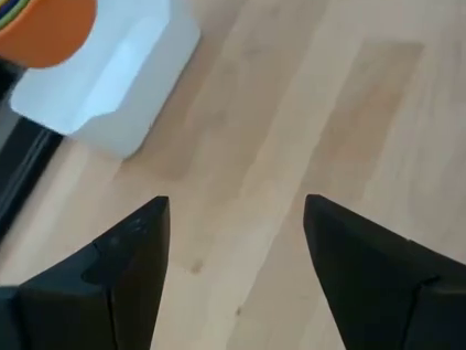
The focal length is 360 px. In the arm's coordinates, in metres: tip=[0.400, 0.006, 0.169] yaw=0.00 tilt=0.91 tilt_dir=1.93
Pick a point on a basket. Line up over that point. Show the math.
Basket: pixel (107, 61)
Where the gripper would land: (325, 287)
Error right in the picture ≈ -0.232 m
Error up in the picture ≈ 0.289 m
Picture right, in the arm's axes = (cos(yaw), sin(yaw)) = (cos(0.00), sin(0.00)) = (1.000, 0.000)
Picture up, in the arm's axes = (-sin(yaw), cos(yaw)) = (0.000, 1.000)
Move = error right · picture right + error up · picture up = -0.232 · (1.000, 0.000) + 0.289 · (0.000, 1.000) = (-0.232, 0.289) m
Goal = tip + move = (0.400, 0.006) + (-0.232, 0.289) = (0.168, 0.295) m
Length of the move = √((-0.232)² + 0.289²) = 0.371 m
Lined up already (within 0.02 m)? 0.371 ≥ 0.02, so no
